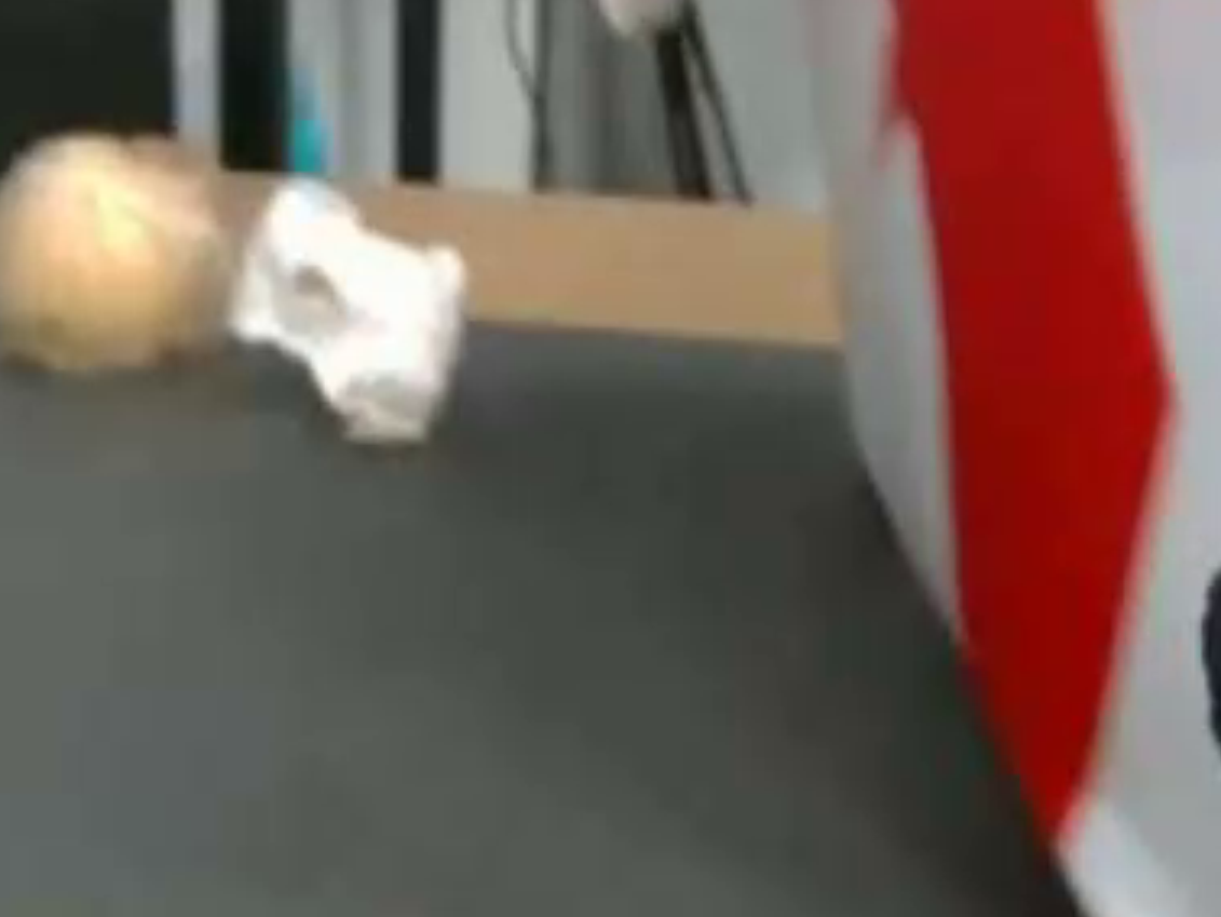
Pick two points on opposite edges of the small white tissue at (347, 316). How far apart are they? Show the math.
True span ≈ 7.4 cm
Endpoints: (240, 264), (452, 368)
Apparent span = √((452 − 240)² + (368 − 264)²) = 236 px
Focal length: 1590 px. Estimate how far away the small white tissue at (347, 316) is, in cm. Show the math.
Depth = focal length × true span ÷ apparent span = 1590 × 7.4 ÷ 236 = 49.9 cm
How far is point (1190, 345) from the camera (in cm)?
22.1
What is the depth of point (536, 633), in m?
0.39
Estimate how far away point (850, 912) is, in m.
0.29
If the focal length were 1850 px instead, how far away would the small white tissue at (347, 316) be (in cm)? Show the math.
Depth = focal length × true span ÷ apparent span = 1850 × 7.4 ÷ 236 = 58.0 cm
